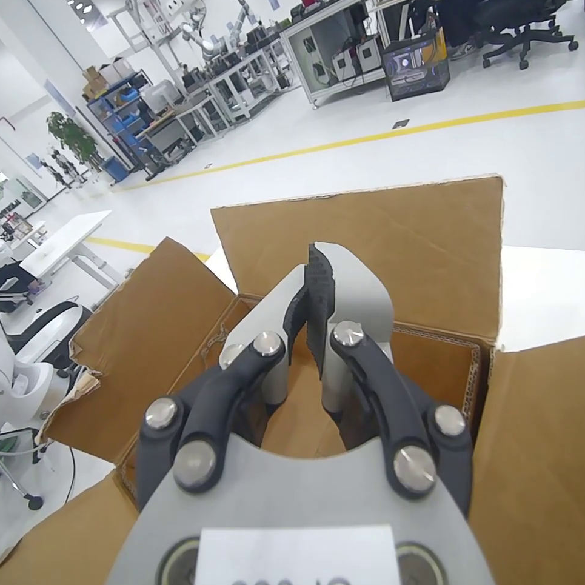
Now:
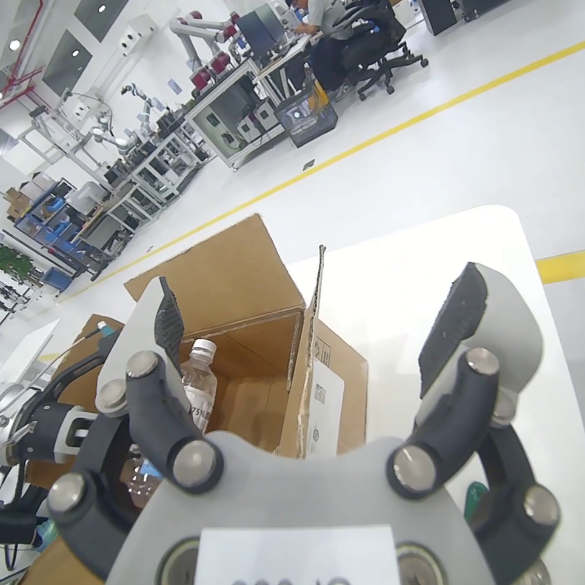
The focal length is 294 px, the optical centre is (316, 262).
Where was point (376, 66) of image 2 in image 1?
[513, 32]
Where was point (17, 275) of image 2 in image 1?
[80, 154]
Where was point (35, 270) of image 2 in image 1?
[97, 154]
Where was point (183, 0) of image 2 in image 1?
out of view
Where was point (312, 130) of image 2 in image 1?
[416, 85]
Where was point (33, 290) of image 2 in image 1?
[91, 173]
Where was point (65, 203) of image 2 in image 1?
[138, 96]
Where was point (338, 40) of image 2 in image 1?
out of view
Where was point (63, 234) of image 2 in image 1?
[130, 127]
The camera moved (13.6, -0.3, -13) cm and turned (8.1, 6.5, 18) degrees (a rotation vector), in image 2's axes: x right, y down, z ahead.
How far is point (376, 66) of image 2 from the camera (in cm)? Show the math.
Match in image 1: (513, 32)
Lens distortion: too large to triangulate
Estimated depth ≈ 275.7 cm
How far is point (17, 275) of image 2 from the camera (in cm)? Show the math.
Match in image 1: (80, 154)
Lens distortion: too large to triangulate
Estimated depth ≈ 462.9 cm
